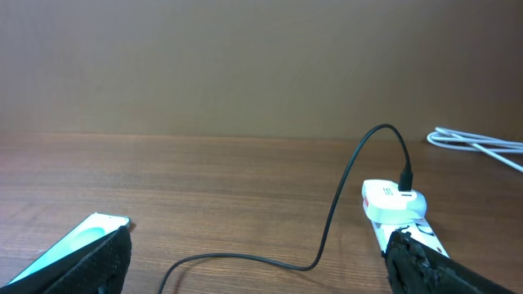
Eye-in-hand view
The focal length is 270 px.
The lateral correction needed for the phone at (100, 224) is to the left.
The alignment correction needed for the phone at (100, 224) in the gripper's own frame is 22.1 cm to the left and 18.0 cm down.
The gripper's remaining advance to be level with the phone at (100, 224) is 21.5 cm.
